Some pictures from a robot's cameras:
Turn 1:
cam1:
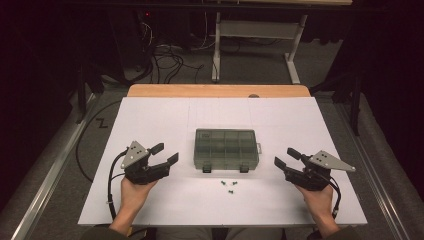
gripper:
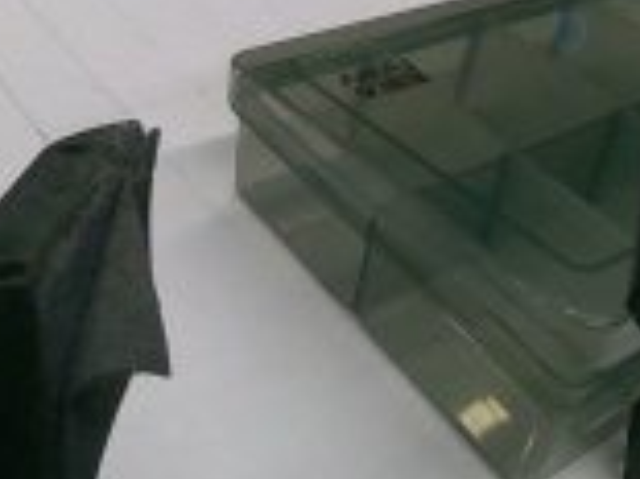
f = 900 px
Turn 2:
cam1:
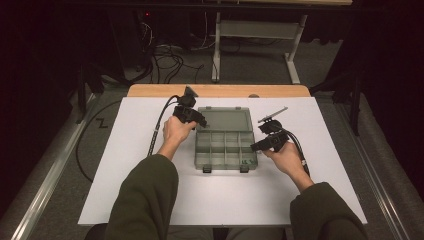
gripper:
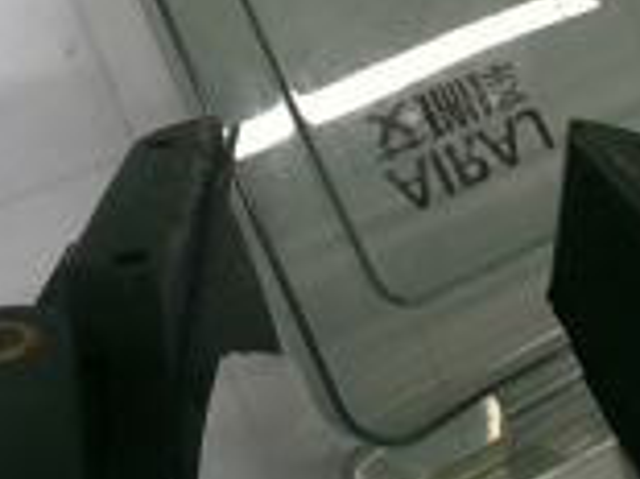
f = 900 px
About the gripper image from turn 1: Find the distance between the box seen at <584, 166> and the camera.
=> 27 cm
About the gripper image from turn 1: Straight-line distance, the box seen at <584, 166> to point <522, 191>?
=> 5 cm
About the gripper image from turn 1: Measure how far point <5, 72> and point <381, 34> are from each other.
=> 14 cm
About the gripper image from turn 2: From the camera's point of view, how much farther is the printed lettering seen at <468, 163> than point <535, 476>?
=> 6 cm
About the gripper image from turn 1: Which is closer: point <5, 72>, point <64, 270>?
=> point <64, 270>
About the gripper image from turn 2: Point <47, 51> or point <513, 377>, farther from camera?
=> point <513, 377>
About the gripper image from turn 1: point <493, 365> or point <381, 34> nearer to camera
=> point <493, 365>
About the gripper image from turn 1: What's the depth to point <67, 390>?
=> 8 cm
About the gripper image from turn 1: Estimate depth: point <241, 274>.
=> 25 cm
